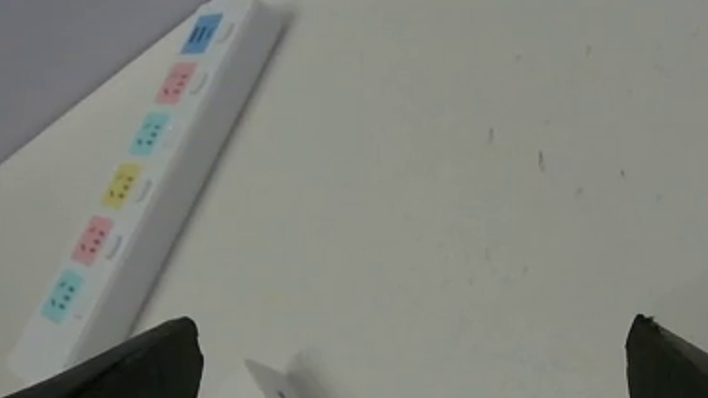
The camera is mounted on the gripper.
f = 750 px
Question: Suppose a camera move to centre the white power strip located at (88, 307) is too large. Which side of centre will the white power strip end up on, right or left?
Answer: right

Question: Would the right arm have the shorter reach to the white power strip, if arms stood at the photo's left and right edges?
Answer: no

